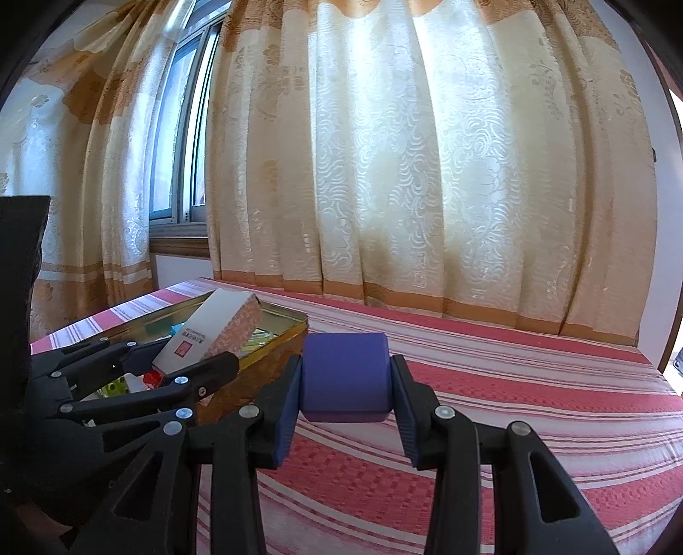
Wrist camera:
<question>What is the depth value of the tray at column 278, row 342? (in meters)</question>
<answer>about 0.27 m</answer>
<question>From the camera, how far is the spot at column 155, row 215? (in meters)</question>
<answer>about 0.89 m</answer>
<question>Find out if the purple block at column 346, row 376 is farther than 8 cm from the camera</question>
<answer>yes</answer>
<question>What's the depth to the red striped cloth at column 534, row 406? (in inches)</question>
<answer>about 9 in</answer>
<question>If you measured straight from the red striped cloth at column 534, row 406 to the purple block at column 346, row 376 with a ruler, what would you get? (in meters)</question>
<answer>about 0.26 m</answer>
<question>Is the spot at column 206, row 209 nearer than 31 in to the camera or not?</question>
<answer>yes</answer>
